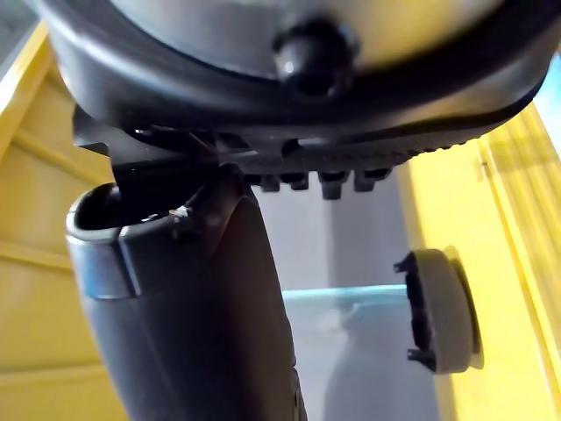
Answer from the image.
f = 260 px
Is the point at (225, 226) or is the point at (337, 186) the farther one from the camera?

the point at (337, 186)

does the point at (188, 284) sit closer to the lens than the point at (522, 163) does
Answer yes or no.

yes

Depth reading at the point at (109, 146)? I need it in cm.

7.0 centimetres

